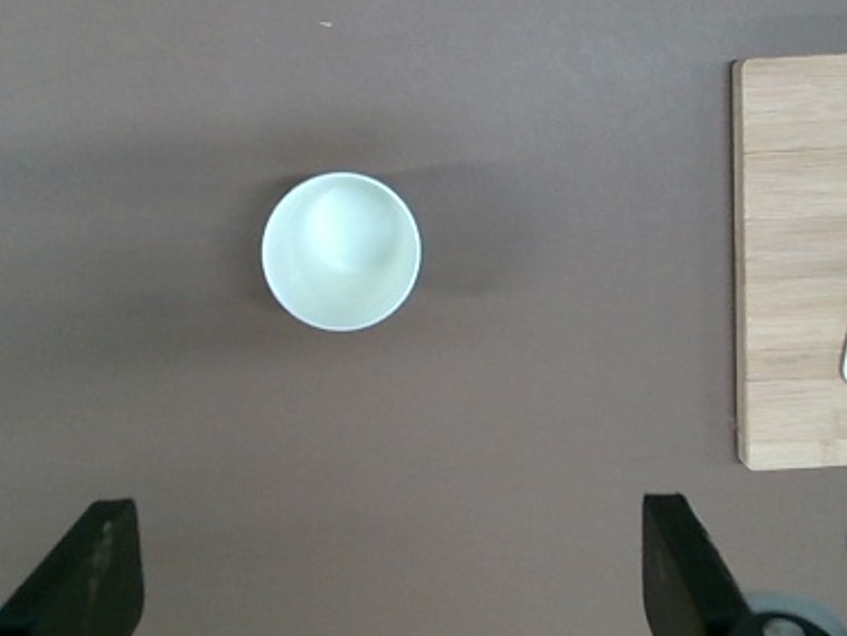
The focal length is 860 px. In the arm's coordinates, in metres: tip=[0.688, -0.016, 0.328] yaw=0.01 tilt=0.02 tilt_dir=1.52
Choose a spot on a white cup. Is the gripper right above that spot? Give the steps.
White cup: pixel (340, 250)
Where the gripper would land: (419, 266)
Error right in the image ≈ -0.046 m
Error up in the image ≈ -0.001 m
Image right, in the arm's axes = (cos(yaw), sin(yaw)) = (cos(0.01), sin(0.01)) = (1.000, 0.010)
Image up, in the arm's axes = (-sin(yaw), cos(yaw)) = (-0.010, 1.000)
Move = error right · image right + error up · image up = -0.046 · (1.000, 0.010) + (-0.001) · (-0.010, 1.000) = (-0.046, -0.001) m
Goal = tip + move = (0.688, -0.016) + (-0.046, -0.001) = (0.642, -0.017) m
Distance to move = √((-0.046)² + (-0.001)²) = 0.046 m
Lined up (within 0.02 m)? 0.046 ≥ 0.02, so no
